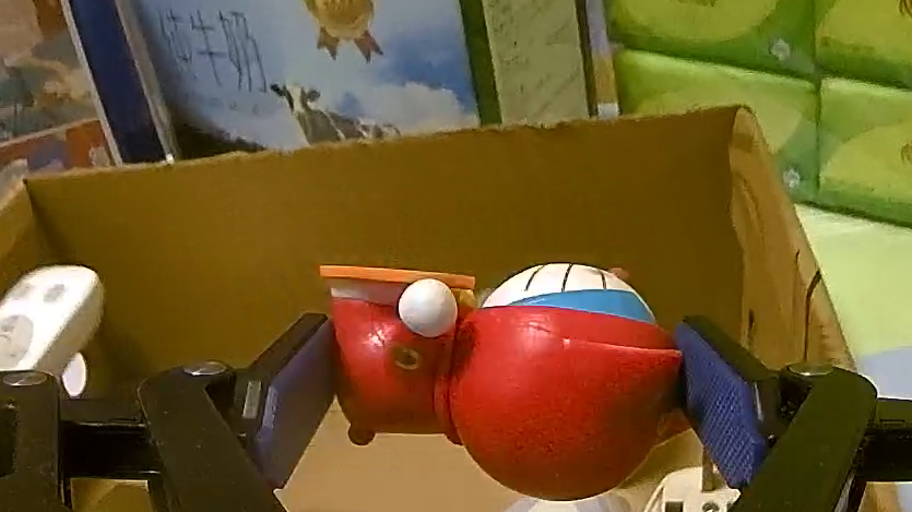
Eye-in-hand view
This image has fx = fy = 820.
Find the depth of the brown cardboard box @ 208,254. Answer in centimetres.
35.0 centimetres
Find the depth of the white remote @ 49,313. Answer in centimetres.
20.4 centimetres
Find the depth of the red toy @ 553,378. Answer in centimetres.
11.5 centimetres
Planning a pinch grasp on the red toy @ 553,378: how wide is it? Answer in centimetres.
3.3 centimetres
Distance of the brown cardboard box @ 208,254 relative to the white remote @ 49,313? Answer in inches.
5.8 inches
